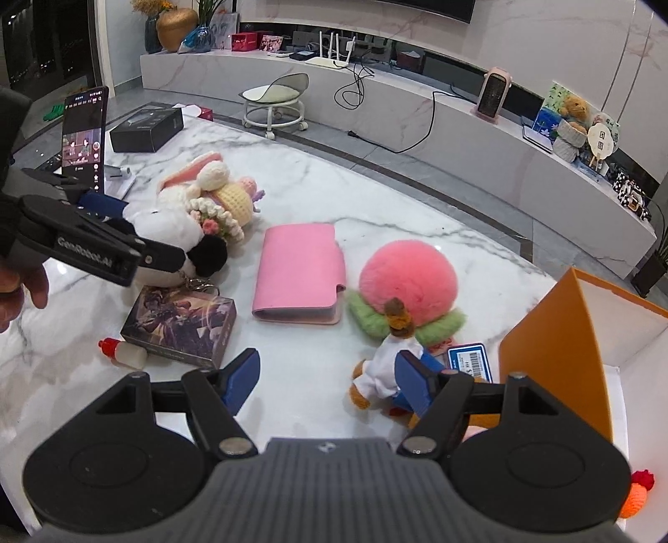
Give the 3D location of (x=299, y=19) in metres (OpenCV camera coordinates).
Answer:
(-0.160, -1.462, 1.288)

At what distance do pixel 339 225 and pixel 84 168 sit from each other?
31.9cm

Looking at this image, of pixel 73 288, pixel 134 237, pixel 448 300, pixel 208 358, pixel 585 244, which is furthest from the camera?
pixel 585 244

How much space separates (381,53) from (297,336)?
1561mm

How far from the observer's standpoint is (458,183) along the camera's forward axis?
1.247 meters

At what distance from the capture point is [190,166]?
278 millimetres

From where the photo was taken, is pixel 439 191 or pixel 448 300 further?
pixel 439 191

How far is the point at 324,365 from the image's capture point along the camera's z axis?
0.808ft

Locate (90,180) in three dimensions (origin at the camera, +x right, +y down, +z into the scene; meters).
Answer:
(-0.278, -0.117, 0.273)

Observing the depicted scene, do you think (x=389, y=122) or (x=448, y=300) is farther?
(x=389, y=122)

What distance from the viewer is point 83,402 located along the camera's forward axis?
7.45 inches

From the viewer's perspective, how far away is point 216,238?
25.7cm

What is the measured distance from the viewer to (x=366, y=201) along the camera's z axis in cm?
38.8

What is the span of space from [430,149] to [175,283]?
130.2 cm

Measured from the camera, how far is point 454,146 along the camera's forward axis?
1179mm

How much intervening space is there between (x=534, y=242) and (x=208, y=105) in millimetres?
1863

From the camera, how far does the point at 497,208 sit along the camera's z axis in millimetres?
1166
